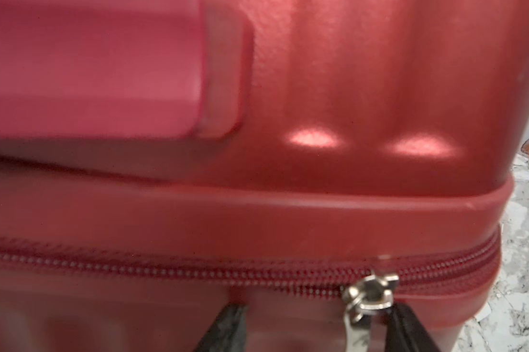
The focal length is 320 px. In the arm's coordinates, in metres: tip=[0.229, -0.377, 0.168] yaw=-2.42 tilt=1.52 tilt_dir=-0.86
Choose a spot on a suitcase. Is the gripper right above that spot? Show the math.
Suitcase: pixel (165, 193)
Spot straight below the gripper: (312, 316)
Gap right in the picture ≈ -0.040 m
Gap up in the picture ≈ 0.005 m
Picture right, in the arm's axes = (cos(yaw), sin(yaw)) = (cos(-2.42), sin(-2.42)) = (-0.751, -0.661)
Picture up, in the arm's axes = (-sin(yaw), cos(yaw)) = (0.661, -0.751)
Move = gap right × picture right + gap up × picture up = -0.040 × (-0.751, -0.661) + 0.005 × (0.661, -0.751) = (0.033, 0.023) m
New position = tip + move = (0.229, -0.377) + (0.033, 0.023) = (0.262, -0.354) m
Distance to move = √(0.033² + 0.023²) = 0.040 m
Lined up (within 0.02 m)? 0.040 ≥ 0.02, so no
